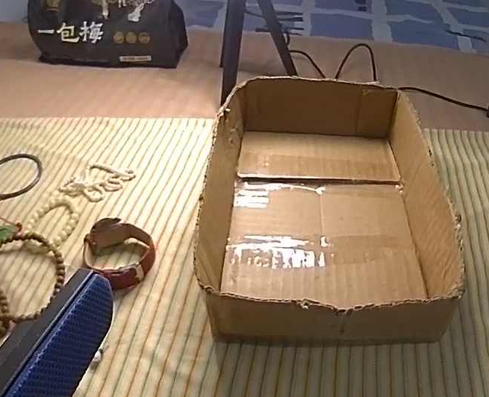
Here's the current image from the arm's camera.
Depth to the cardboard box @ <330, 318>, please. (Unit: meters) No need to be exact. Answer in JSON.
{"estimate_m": 0.26}
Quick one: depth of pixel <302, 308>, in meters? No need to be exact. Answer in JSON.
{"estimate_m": 0.25}
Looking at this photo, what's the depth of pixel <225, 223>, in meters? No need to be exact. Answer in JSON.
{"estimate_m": 0.37}
